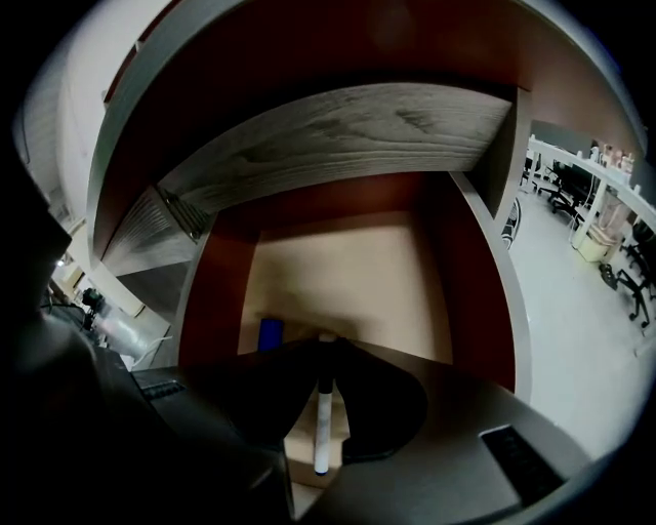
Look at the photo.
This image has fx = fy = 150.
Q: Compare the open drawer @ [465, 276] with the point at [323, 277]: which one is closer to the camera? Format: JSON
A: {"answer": "open drawer @ [465, 276]"}
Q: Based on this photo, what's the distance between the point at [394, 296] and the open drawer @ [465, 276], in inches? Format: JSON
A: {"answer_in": 2.0}
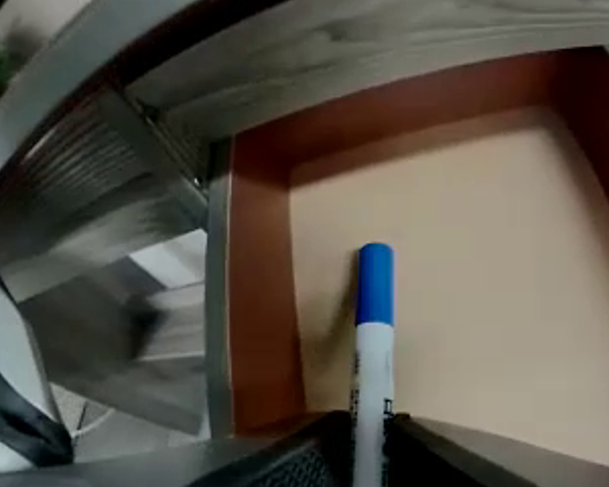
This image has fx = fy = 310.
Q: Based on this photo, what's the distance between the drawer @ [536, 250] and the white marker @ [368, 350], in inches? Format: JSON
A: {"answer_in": 3.6}
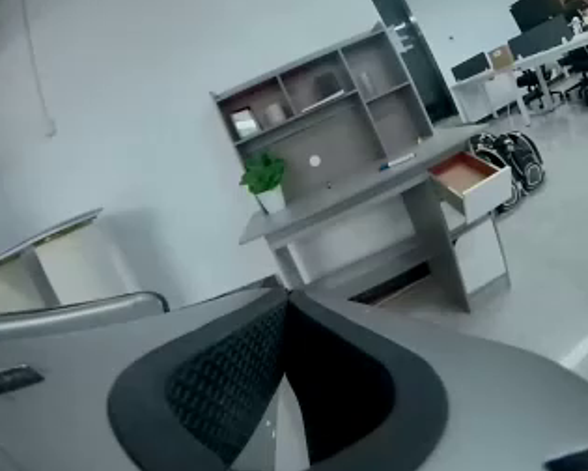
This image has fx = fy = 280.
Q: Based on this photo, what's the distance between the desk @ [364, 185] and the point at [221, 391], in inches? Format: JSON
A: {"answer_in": 36.4}
